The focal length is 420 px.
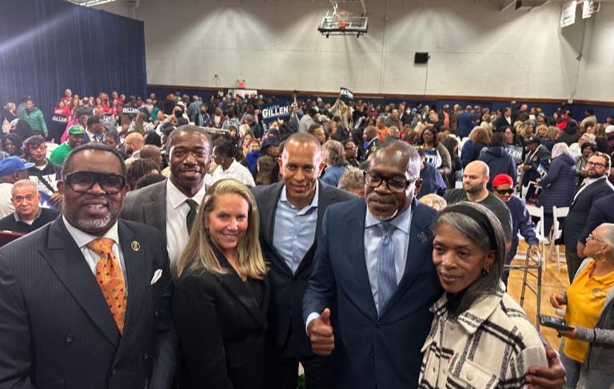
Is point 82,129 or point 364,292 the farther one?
point 82,129

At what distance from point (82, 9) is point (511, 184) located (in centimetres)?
1787

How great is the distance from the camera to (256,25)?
66.7 feet

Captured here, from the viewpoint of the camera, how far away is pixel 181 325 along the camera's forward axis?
6.33 ft

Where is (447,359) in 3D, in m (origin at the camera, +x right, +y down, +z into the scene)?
(0.55, 0.64, 1.65)

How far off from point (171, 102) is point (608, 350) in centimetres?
1423

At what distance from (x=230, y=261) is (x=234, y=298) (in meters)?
0.20

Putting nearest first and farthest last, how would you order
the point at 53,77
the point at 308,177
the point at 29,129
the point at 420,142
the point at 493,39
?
the point at 308,177
the point at 420,142
the point at 29,129
the point at 53,77
the point at 493,39

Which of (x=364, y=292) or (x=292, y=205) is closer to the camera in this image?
(x=364, y=292)

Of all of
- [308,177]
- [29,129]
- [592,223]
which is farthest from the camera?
[29,129]

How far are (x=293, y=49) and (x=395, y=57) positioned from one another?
483 cm

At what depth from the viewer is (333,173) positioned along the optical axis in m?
5.14

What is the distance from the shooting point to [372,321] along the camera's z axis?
1.84 meters

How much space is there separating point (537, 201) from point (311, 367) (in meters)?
6.40

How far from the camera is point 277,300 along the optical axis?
2.37 meters

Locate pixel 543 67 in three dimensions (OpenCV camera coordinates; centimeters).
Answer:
(1070, -576, 1917)

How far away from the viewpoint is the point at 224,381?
1997 millimetres

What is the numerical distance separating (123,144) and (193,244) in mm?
5883

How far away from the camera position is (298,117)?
1266cm

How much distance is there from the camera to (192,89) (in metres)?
21.5

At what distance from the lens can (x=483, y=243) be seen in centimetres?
160

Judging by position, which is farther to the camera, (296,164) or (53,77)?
(53,77)

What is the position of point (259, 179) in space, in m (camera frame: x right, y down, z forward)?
(-0.57, -0.18, 5.10)
